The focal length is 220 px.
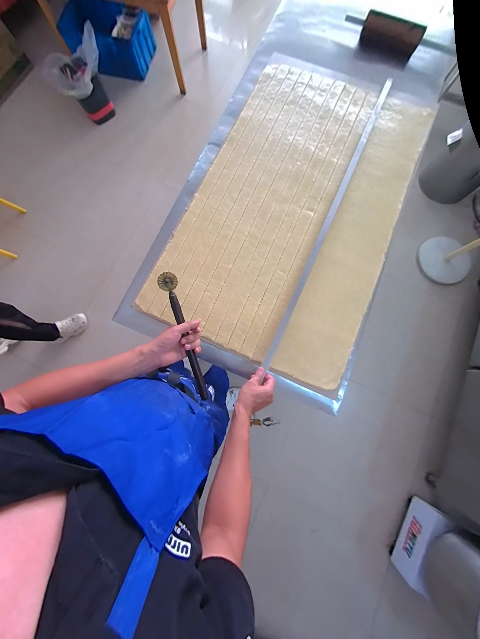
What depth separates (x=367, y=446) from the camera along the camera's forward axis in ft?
5.102

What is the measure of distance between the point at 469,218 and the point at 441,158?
516 millimetres

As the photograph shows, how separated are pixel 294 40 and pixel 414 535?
2.493 m

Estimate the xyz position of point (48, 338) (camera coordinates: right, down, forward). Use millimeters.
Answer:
(-1176, 114, 1341)

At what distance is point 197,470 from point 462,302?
1.995 metres

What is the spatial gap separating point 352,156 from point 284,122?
0.298m

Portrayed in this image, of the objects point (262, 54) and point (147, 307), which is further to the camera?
point (262, 54)

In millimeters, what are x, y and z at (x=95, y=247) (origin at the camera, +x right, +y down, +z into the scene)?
(-1174, -590, 1777)

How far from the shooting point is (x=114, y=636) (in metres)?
0.130

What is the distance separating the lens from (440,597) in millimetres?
951

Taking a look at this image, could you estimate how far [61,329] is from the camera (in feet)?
4.672

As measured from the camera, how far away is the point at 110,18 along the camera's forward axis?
5.356 ft

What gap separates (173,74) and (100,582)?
9.038 ft

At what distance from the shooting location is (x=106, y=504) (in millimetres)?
203

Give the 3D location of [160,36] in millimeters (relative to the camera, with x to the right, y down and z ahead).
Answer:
(-631, -2239, 1729)

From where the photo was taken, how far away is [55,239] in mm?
1762

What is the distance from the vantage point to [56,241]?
5.781 feet

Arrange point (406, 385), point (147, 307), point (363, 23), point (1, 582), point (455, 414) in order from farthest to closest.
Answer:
point (406, 385) → point (455, 414) → point (363, 23) → point (147, 307) → point (1, 582)

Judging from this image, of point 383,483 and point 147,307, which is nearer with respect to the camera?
point 147,307

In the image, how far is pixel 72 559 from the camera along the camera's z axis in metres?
0.149

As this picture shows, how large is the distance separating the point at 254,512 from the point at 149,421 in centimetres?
143.6

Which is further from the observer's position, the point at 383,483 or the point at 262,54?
the point at 383,483

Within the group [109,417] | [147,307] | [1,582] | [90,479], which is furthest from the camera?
[147,307]
